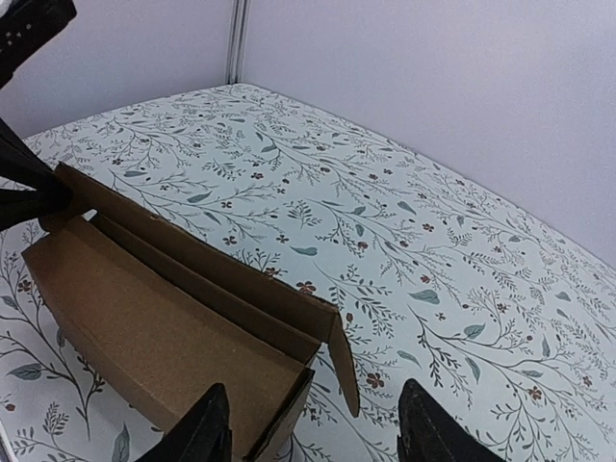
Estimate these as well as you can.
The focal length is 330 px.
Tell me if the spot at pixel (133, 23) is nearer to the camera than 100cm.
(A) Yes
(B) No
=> (A) Yes
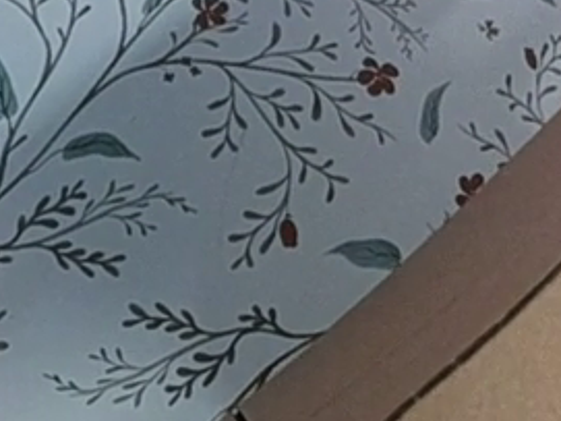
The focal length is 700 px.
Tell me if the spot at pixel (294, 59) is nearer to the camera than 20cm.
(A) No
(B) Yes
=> (A) No
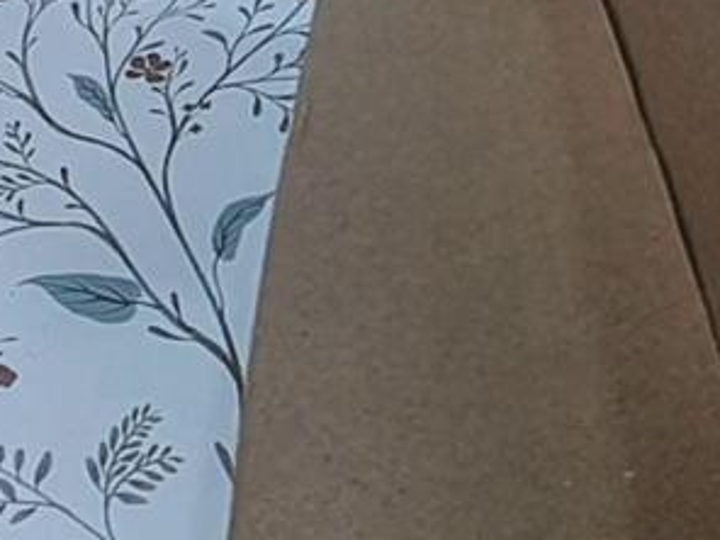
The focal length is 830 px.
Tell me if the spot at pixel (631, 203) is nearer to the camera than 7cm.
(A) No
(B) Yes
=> (A) No
